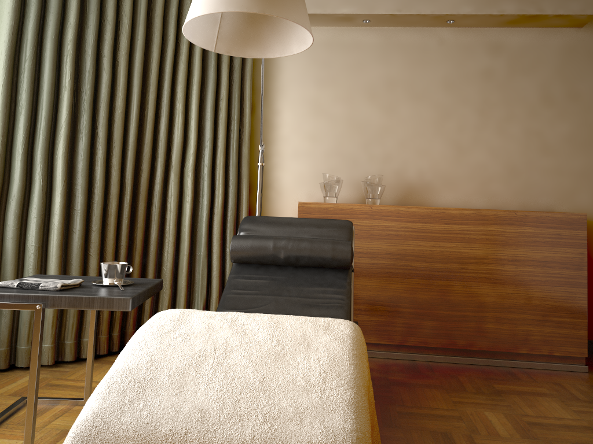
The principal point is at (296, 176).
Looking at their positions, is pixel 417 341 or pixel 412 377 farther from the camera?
pixel 417 341

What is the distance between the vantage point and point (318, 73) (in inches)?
142

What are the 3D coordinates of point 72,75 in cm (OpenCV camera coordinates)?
(-117, -53, 267)

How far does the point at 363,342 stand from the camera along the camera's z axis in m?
1.35

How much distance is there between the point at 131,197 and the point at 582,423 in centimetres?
244

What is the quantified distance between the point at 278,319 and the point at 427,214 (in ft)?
5.95

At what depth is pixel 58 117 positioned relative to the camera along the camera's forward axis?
2648 millimetres

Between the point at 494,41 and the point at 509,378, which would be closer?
the point at 509,378

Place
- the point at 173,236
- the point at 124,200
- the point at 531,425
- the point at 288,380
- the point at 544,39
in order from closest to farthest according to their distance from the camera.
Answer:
the point at 288,380 < the point at 531,425 < the point at 124,200 < the point at 173,236 < the point at 544,39

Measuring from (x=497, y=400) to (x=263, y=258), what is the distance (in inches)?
49.4

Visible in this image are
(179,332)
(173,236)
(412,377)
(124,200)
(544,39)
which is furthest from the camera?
(544,39)

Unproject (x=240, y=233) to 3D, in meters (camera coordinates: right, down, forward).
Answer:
(-0.28, 0.28, 2.52)

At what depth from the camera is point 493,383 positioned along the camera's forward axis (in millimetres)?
2602

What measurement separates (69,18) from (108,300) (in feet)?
5.67

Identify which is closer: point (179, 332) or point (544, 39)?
point (179, 332)

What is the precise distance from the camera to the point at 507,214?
118 inches

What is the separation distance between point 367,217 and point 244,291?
1.08m

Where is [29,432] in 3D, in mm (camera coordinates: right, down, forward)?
(-817, 786, 1563)

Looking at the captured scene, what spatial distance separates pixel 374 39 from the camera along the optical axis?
3.60 metres

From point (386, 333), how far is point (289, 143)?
1424mm

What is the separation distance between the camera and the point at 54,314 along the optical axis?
2.55m

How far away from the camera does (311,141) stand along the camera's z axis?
11.7 ft

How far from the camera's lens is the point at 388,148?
353 cm
